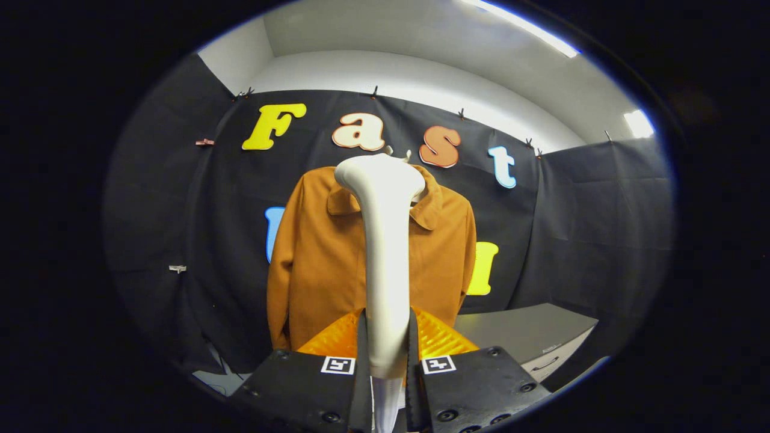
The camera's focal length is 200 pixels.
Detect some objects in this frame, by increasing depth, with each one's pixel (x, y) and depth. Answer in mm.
- brown jacket: [317, 272], 342 mm
- blue letter: [274, 214], 655 mm
- yellow letter: [277, 118], 699 mm
- yellow letter: [364, 130], 787 mm
- yellow letter: [479, 285], 870 mm
- blue letter: [502, 160], 908 mm

